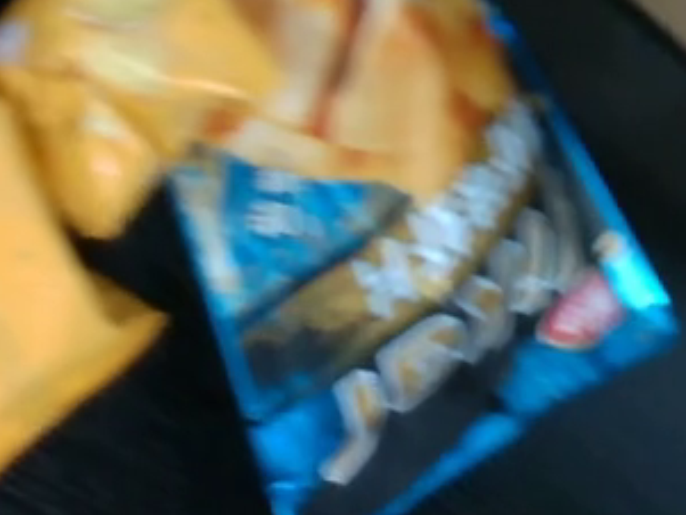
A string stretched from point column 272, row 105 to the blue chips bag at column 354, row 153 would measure 28 millimetres.
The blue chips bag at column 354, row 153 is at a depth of 391 millimetres.
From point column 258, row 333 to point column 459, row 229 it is 63 millimetres.
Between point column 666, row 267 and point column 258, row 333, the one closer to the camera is point column 258, row 333.
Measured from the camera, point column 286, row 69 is 395 millimetres away.
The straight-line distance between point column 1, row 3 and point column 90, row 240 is 70 millimetres.
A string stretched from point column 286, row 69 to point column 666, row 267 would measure 155 millimetres.
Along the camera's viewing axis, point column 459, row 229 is 388 millimetres out.
